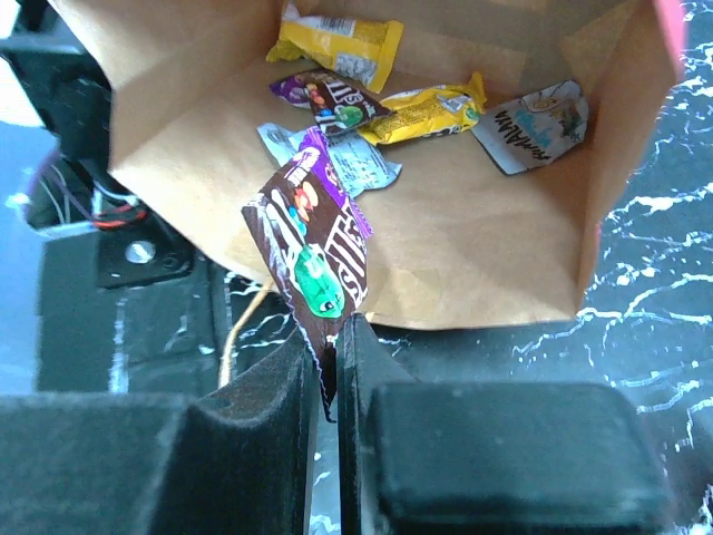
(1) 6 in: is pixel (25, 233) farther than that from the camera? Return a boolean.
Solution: true
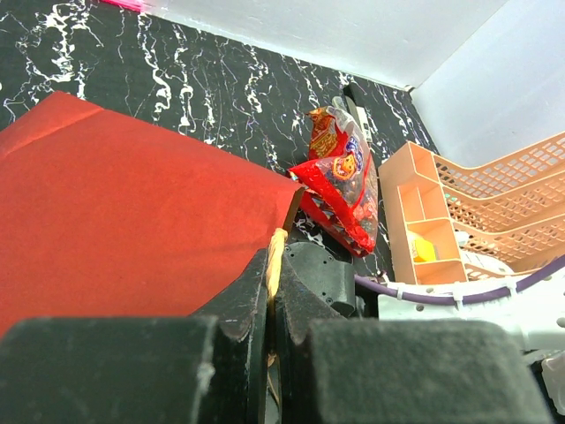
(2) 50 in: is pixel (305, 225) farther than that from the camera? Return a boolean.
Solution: false
